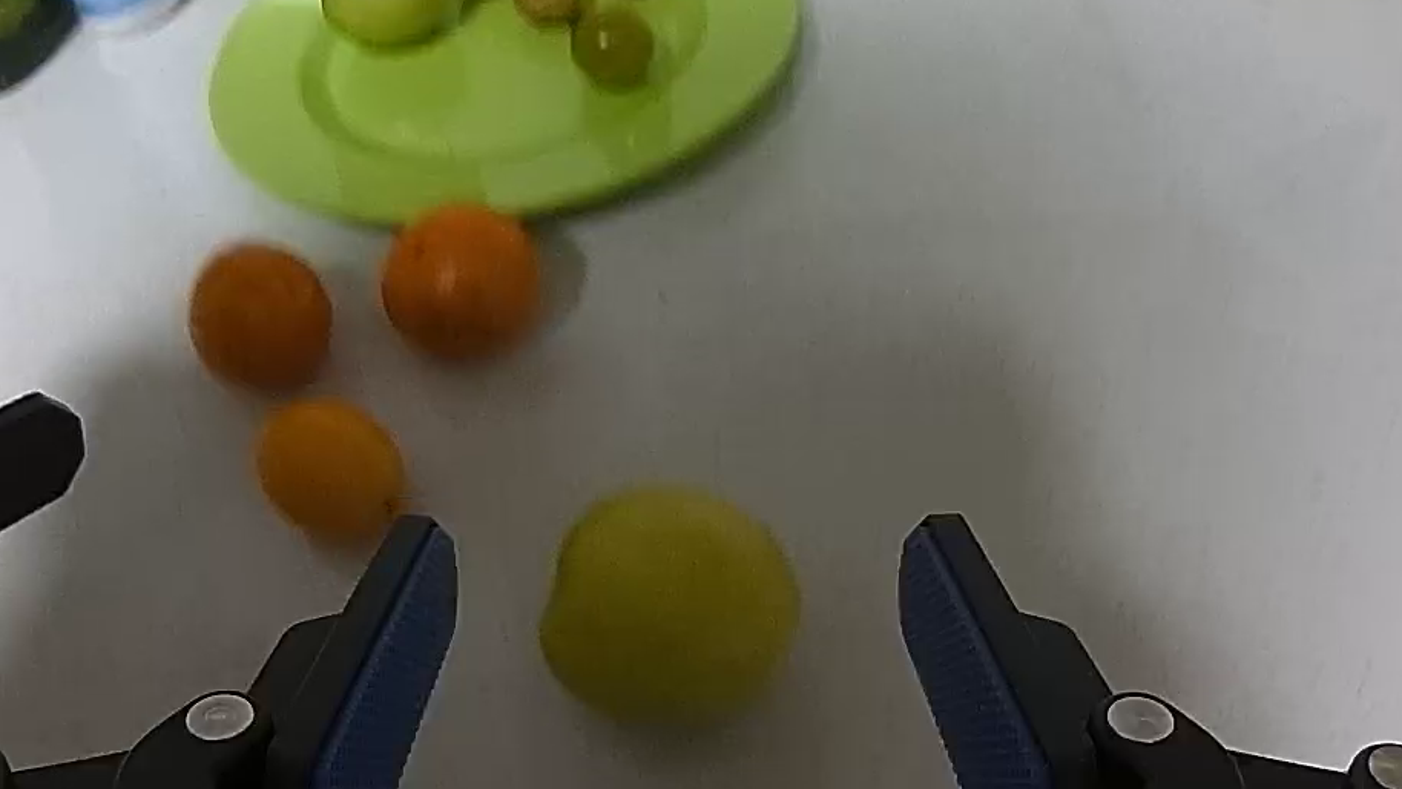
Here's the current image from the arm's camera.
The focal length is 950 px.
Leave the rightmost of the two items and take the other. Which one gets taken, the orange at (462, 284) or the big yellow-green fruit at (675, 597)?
The orange
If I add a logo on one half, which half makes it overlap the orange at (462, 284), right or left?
Left
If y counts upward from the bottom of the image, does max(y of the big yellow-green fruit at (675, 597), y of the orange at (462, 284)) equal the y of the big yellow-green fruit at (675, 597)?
No
